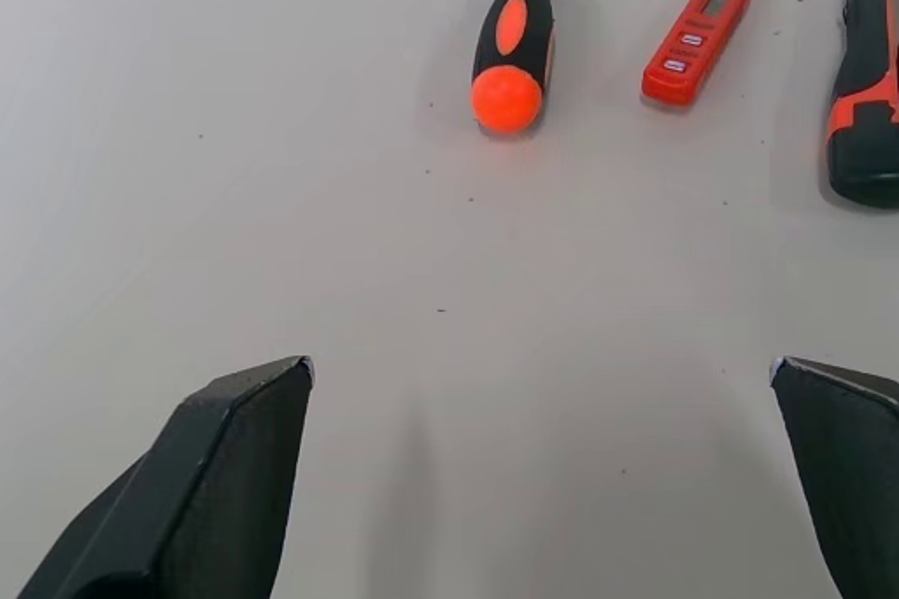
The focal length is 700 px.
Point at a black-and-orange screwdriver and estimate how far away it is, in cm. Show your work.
Location: (517, 34)
Edge pixels: (484, 24), (552, 33)
Apparent size = √((552 − 484)² + (33 − 24)²) = 69 px
Actual size ≈ 2.2 cm
Depth = focal length × actual size / apparent size = 700 × 2.2 / 69 = 22.3 cm
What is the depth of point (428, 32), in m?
0.237
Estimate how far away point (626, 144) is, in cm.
20.6
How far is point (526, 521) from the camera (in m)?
0.161
